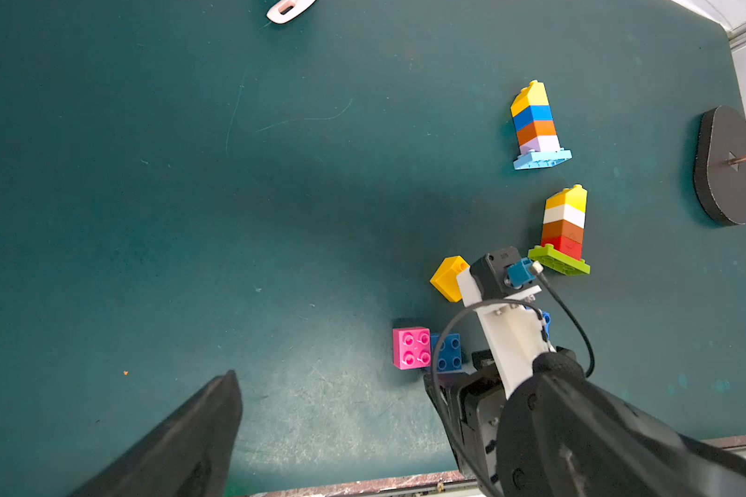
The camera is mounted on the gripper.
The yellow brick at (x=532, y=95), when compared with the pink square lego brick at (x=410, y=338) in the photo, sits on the right.
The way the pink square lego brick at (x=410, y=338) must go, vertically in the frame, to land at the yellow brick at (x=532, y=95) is up.
